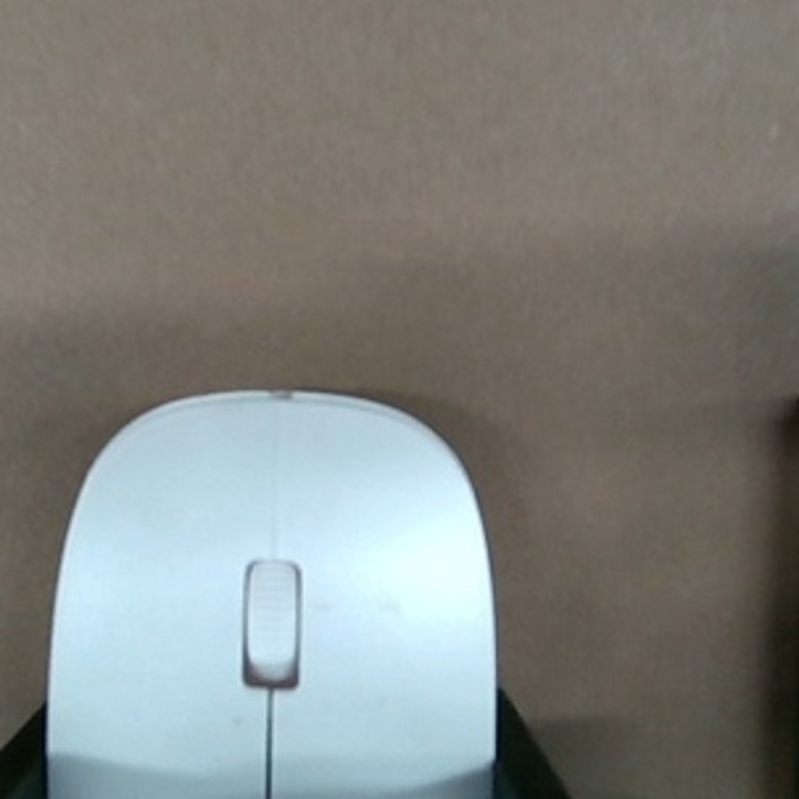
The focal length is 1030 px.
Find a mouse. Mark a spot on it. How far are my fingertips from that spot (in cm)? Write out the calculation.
Where the fingertips would meet: pixel (281, 780), depth: about 16.4 cm
Mouse: pixel (270, 713), depth: about 12.5 cm
Ahead = object depth - fingertip depth = 12.5 - 16.4 = -3.9 cm
Right of the fingertips: about 0.1 cm
Down from the fingertips: about -2.3 cm
Total distance = sqrt(ahead^2 + right^2 + down^2) = sqrt((-3.9)^2 + 0.1^2 + (-2.3)^2) = 4.5 cm
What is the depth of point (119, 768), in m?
0.126
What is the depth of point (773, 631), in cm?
14.7
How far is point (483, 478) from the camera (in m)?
0.144
